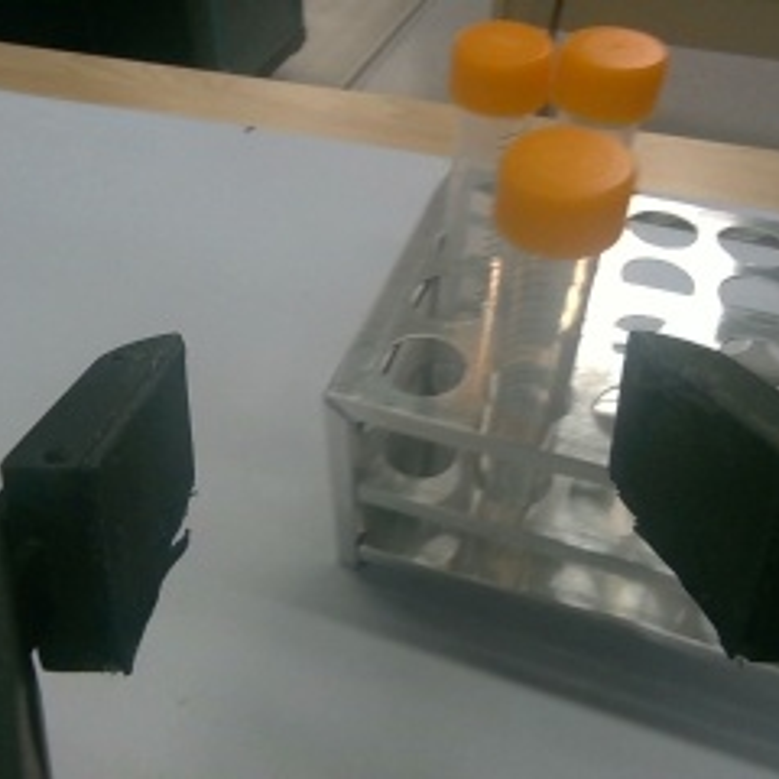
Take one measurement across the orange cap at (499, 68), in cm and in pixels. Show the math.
Real size ≈ 2.0 cm
Endpoints: (452, 68), (550, 68)
Size in pixels = 550 − 452 = 98 px
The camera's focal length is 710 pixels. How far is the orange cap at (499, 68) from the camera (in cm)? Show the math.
Depth = focal length × real size / size in pixels = 710 × 2.0 / 98 = 14.5 cm
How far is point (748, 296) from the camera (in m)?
0.170
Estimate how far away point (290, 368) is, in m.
0.260
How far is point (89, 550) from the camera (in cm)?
6.9
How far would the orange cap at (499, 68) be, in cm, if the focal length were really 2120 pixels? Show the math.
Depth = focal length × real size / size in pixels = 2120 × 2.0 / 98 = 43.3 cm
